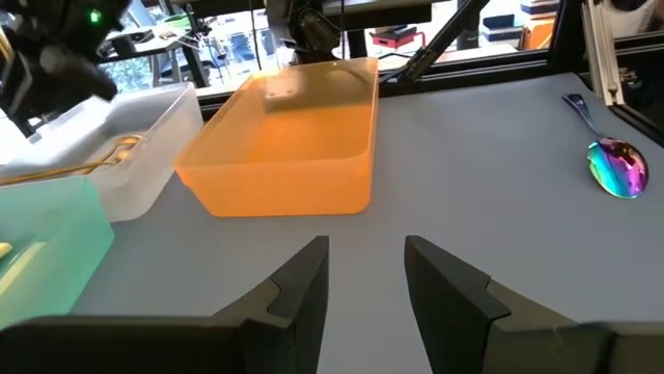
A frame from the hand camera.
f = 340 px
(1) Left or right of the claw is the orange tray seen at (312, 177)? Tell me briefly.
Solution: Left, no doubt.
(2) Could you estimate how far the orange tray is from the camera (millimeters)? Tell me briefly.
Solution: Maybe 285 millimeters.
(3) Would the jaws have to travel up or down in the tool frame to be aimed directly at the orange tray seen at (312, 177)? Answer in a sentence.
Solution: Move down.
